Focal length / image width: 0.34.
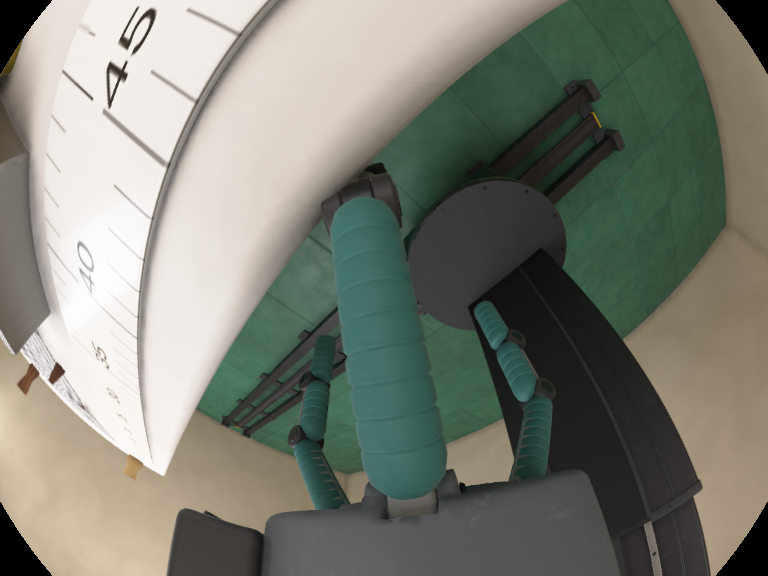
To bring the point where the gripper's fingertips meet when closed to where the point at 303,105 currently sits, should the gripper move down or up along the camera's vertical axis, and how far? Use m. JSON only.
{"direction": "up", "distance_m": 0.036}

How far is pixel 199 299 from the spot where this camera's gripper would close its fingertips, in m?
0.12

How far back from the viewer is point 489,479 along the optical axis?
1.32 metres

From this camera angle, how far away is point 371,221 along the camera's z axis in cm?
5.2

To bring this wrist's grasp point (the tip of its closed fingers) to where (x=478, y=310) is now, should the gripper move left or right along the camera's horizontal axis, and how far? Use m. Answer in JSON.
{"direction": "right", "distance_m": 0.061}

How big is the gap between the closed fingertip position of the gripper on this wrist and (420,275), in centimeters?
46.9

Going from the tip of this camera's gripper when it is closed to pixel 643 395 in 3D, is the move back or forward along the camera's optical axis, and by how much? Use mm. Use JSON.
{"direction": "forward", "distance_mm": 51}

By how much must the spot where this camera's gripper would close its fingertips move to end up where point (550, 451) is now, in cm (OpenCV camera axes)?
(25.3, 25.6, 12.5)

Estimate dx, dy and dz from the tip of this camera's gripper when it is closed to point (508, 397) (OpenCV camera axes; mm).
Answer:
(227, 206, 255)

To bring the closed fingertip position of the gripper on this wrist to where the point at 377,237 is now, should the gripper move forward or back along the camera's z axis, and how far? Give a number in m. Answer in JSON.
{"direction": "back", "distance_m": 0.125}

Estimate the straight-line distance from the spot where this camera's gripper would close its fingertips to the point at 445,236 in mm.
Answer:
438

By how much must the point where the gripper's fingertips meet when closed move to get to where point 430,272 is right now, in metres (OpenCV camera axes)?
(0.105, -0.037, 0.455)

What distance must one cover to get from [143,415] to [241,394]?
1597 mm

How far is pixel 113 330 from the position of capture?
0.254ft

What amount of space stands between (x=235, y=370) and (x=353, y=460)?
55.78 inches

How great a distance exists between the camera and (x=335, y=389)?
133.7 centimetres

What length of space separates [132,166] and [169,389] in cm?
12.5

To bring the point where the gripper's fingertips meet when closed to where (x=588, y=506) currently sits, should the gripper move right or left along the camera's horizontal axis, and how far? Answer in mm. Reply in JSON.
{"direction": "right", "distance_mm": 35}

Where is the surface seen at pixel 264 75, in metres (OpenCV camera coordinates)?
(-0.024, -0.043, 0.037)

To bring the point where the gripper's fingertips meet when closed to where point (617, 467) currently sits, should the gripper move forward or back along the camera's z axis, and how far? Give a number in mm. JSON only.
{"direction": "forward", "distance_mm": 23}
